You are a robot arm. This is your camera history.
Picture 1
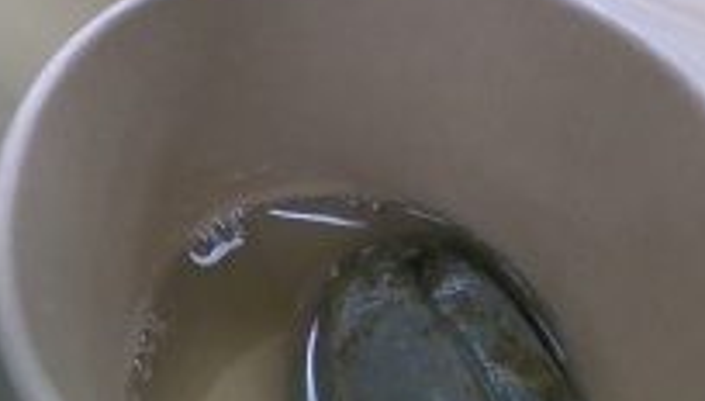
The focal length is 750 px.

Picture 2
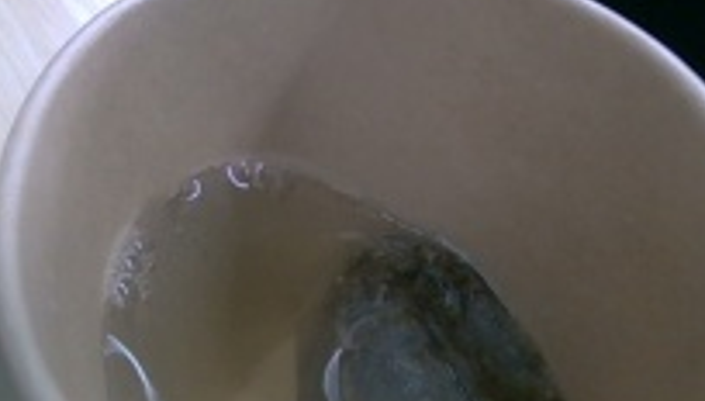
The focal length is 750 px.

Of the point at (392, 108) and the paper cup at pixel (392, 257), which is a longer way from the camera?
The paper cup at pixel (392, 257).
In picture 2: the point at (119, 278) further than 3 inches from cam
Yes.
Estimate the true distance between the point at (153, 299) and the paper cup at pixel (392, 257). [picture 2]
1.8 inches.
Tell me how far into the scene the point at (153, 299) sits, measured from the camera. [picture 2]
4.4 inches.
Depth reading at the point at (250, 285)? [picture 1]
5.7 inches.
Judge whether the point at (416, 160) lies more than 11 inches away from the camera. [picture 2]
No.
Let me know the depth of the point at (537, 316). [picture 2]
4.8 inches.
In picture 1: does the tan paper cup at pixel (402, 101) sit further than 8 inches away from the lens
No.
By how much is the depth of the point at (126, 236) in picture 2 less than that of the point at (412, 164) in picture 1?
1.5 inches.
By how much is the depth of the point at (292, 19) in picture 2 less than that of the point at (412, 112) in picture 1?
0.9 inches.
